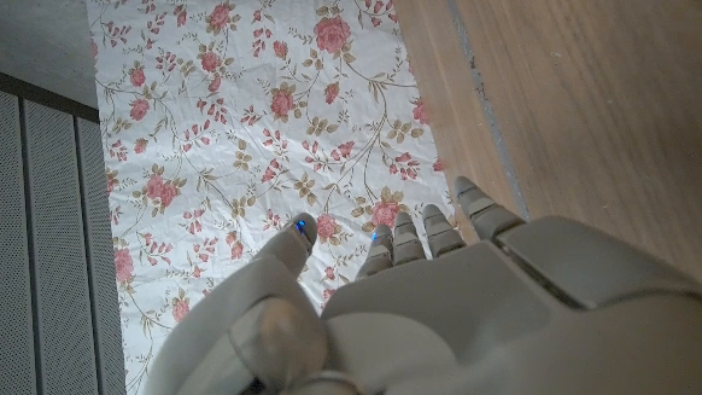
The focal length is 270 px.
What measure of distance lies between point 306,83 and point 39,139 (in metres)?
1.398

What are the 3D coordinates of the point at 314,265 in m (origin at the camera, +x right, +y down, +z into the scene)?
(-0.078, 0.130, 0.562)

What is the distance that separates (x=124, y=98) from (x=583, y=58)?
3.130ft

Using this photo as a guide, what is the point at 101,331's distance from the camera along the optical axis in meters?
1.166

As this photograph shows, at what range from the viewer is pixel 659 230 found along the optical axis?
0.122m

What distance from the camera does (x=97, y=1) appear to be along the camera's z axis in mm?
791

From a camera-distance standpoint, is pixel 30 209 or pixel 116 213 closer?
pixel 116 213

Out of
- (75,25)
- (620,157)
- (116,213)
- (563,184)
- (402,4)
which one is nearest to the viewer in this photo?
(620,157)

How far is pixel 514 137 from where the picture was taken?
0.735 feet

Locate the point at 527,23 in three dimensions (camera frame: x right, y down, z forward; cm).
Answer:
(11.1, -10.1, 17.0)

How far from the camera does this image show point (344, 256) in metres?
0.549

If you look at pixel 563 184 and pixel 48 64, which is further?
pixel 48 64

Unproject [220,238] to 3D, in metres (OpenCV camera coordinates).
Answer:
(-0.302, 0.087, 0.617)

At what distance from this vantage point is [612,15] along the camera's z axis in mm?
116

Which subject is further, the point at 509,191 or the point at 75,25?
the point at 75,25

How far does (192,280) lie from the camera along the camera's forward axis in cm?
62.3

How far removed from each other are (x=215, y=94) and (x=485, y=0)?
0.636 metres

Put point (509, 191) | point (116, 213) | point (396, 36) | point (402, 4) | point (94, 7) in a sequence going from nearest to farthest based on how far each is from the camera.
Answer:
point (509, 191), point (402, 4), point (396, 36), point (116, 213), point (94, 7)

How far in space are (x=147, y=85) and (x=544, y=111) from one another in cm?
88.5

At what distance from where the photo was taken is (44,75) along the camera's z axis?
1207 mm

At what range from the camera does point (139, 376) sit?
62.2 centimetres

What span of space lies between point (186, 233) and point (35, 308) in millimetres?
947

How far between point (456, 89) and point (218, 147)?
1.797 ft
